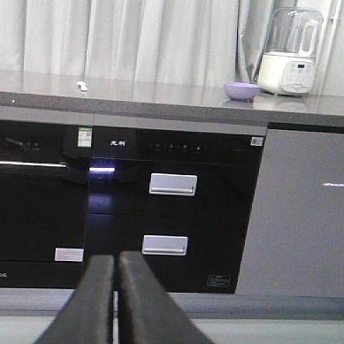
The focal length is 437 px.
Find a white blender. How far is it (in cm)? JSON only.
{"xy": [289, 49], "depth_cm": 190.2}
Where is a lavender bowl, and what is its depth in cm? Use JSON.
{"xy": [241, 89], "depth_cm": 155.9}
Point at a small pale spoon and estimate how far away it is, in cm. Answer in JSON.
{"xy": [80, 86], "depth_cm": 157.2}
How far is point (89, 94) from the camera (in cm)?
142.5
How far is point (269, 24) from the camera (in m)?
1.980
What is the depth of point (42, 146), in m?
1.421
